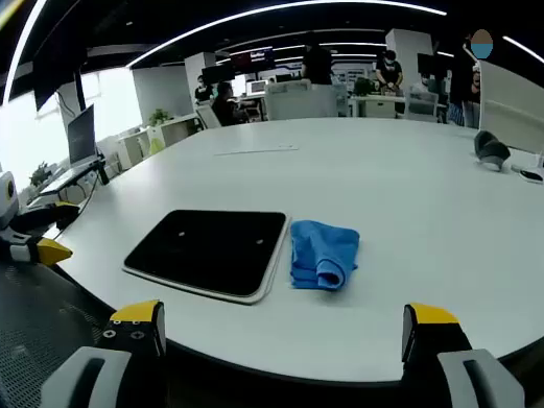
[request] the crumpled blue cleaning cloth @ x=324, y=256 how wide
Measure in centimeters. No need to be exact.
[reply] 7cm
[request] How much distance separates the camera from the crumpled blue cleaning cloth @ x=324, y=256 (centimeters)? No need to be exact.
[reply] 21cm
